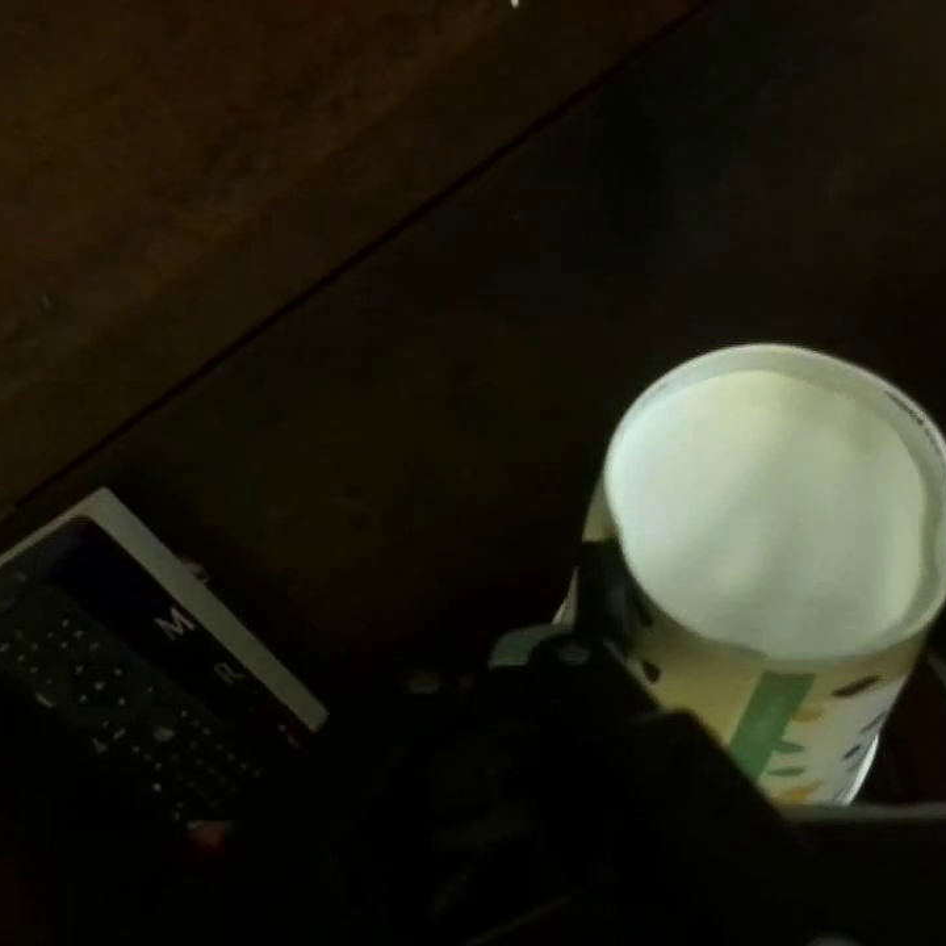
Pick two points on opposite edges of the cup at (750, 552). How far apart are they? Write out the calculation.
Actual span ≈ 5.5 cm
Opposite edges: (603, 482), (925, 635)
Span in the image = √((925 − 603)² + (635 − 482)²) = 357 px
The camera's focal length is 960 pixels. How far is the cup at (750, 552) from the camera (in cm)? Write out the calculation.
Distance = focal length × actual span / span in the image = 960 × 5.5 / 357 = 14.8 cm
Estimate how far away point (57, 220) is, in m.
0.408
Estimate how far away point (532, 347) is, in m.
0.431
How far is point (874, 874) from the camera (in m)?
0.088
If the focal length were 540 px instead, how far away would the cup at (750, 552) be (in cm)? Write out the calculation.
Distance = focal length × actual span / span in the image = 540 × 5.5 / 357 = 8.3 cm
